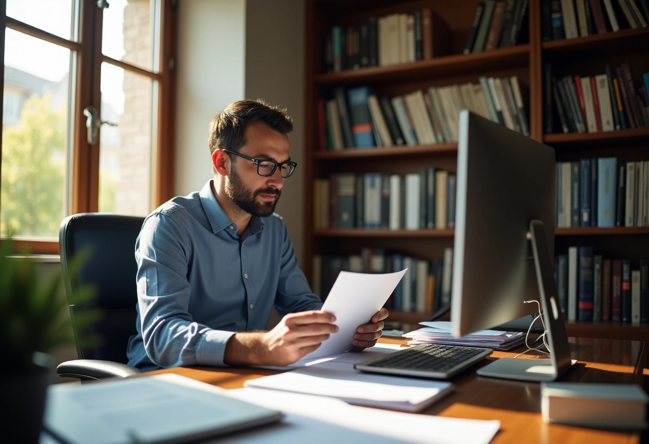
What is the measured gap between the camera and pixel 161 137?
2.55 meters

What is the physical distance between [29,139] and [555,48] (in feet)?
6.87

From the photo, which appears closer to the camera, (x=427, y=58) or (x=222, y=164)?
(x=222, y=164)

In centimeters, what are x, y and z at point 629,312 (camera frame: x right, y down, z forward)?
(122, 36, 220)

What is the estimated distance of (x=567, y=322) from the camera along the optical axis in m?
2.28

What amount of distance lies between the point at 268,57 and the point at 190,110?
446mm

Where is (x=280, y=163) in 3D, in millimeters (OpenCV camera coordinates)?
(-126, -168, 1582)

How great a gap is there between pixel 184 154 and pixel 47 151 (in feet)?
2.21

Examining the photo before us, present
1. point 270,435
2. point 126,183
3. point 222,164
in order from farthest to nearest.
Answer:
point 126,183 > point 222,164 > point 270,435

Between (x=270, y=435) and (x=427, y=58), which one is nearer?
(x=270, y=435)

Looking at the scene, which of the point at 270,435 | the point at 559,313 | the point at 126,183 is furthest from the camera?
the point at 126,183

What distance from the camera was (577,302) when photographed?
7.51 ft

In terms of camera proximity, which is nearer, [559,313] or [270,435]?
[270,435]

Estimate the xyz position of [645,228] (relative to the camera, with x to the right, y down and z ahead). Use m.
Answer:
(1.25, 0.03, 2.15)

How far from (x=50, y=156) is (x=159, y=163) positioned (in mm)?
571

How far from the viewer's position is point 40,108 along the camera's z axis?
1.99 m

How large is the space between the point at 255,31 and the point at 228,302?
4.96 ft

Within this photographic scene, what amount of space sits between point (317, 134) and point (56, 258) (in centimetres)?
144

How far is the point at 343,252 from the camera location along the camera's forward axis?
2998mm

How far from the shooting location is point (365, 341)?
118cm

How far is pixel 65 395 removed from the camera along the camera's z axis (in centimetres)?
68

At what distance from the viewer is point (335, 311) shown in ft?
3.32

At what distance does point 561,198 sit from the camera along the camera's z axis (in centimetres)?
234
